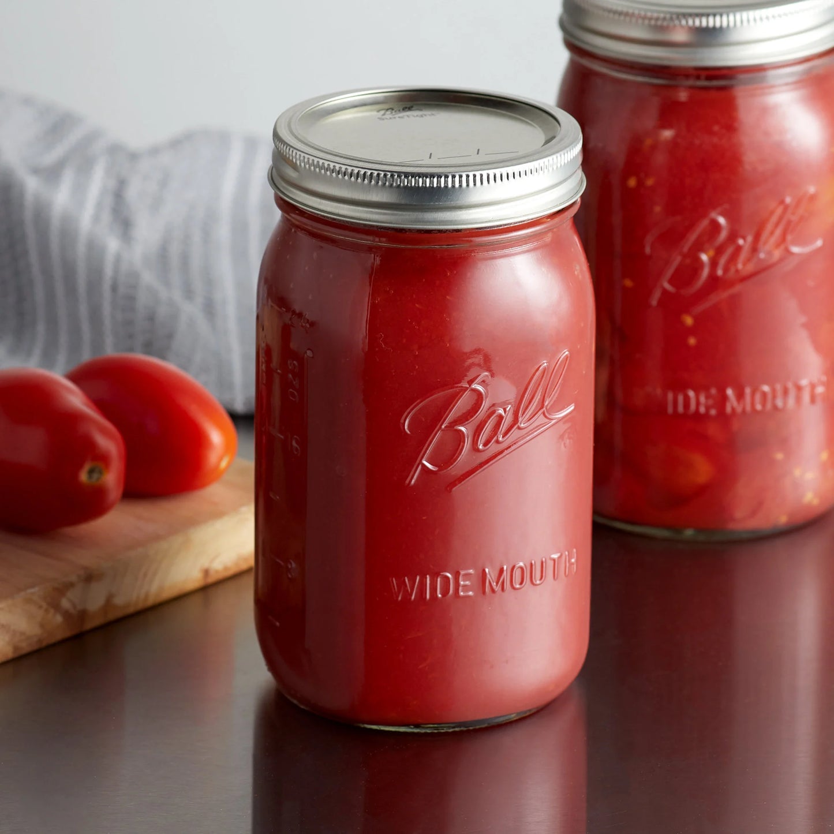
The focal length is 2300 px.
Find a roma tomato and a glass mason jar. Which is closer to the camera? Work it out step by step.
Roma tomato: pixel (160, 422), depth ≈ 82.5 cm
Glass mason jar: pixel (425, 410), depth ≈ 66.0 cm
Depths: 66.0 < 82.5
Closer to the camera: glass mason jar
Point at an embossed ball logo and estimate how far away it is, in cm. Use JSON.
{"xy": [483, 422], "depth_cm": 66.3}
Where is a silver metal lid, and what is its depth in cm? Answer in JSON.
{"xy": [427, 157], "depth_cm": 65.7}
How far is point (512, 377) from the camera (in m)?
0.661
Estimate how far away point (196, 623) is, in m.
0.786
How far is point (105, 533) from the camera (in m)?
0.799
